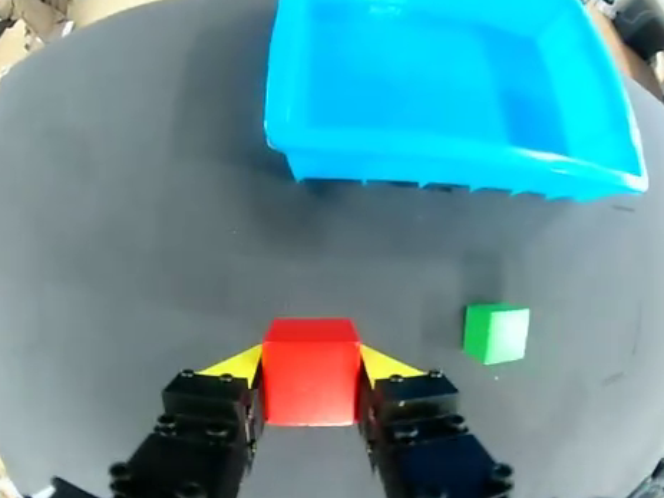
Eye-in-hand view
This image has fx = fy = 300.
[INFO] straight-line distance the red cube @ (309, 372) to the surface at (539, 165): 12.0 centimeters
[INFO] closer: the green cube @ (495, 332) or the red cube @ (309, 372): the red cube
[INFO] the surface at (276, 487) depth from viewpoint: 15.9 centimeters
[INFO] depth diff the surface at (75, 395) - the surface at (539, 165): 4.8 centimeters
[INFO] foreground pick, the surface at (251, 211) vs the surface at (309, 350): the surface at (309, 350)
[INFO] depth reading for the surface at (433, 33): 17.2 centimeters
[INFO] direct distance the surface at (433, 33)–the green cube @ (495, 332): 20.4 centimeters
